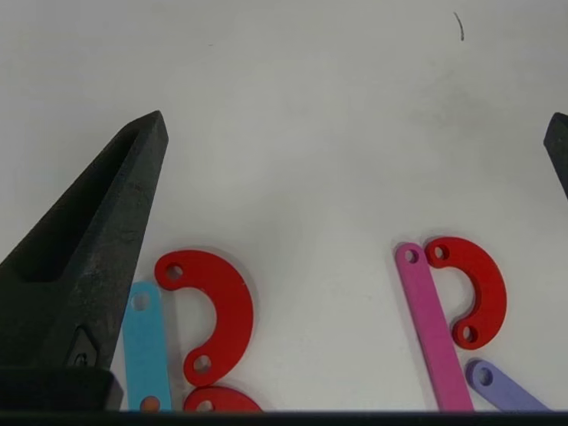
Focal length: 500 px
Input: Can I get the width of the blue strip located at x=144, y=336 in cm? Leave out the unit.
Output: 2.0
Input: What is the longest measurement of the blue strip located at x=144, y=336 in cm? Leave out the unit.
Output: 5.6
